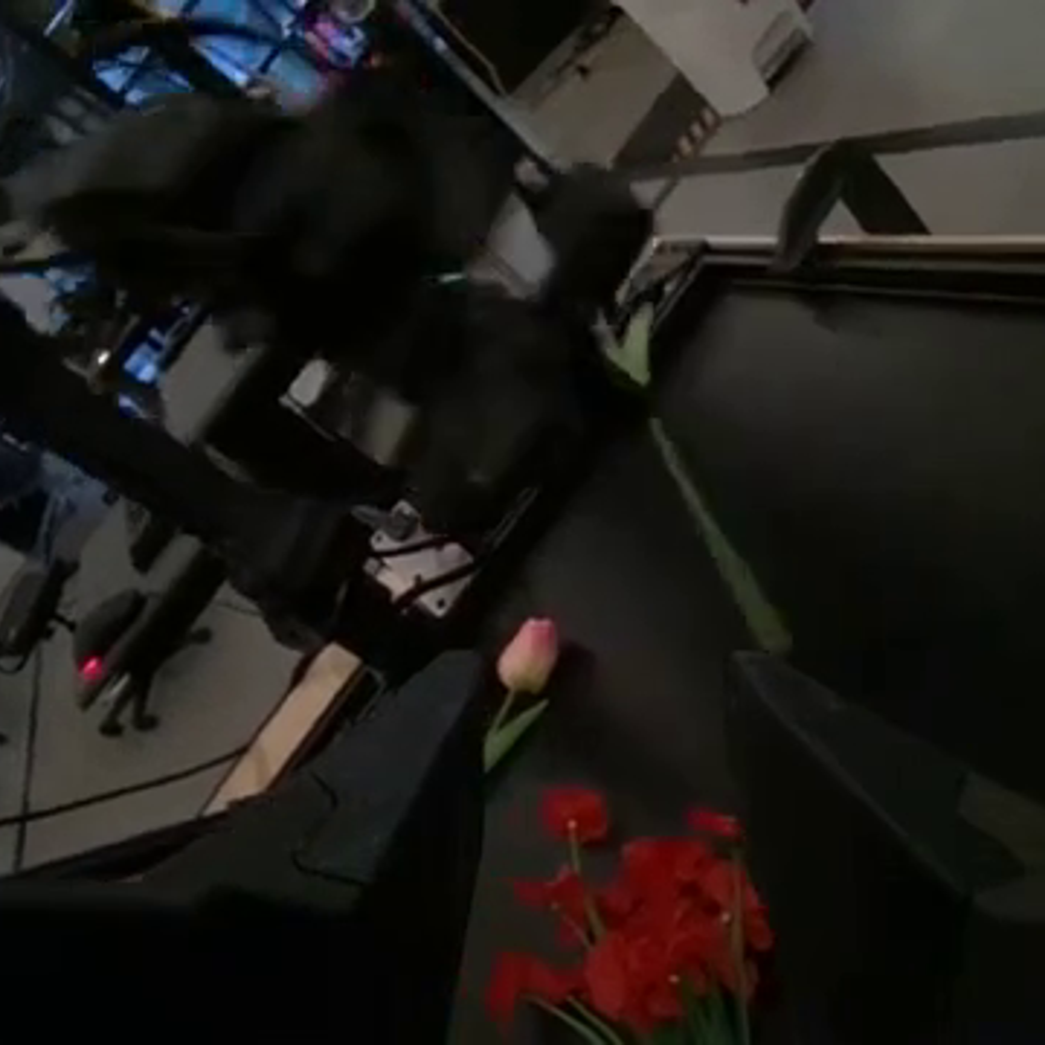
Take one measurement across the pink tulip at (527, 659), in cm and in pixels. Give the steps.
Actual span ~ 4.9 cm
Edge pixels: (511, 692), (548, 619)
Apparent span = sqrt((548 - 511)**2 + (692 - 619)**2) = 82 px
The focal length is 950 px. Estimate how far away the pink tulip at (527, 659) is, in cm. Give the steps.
Depth = focal length * actual span / apparent span = 950 * 4.9 / 82 = 56.8 cm
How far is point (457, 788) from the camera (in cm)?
8.2
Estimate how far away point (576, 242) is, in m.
0.385
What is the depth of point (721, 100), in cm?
288.3
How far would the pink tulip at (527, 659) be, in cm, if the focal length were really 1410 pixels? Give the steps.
Depth = focal length * actual span / apparent span = 1410 * 4.9 / 82 = 84.3 cm
